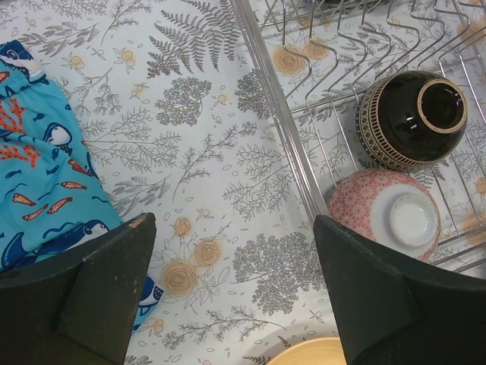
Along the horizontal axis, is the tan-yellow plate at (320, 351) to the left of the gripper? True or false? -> false
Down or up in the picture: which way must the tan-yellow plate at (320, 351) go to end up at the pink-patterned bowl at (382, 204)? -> up
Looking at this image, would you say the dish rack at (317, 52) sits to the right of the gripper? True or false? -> true
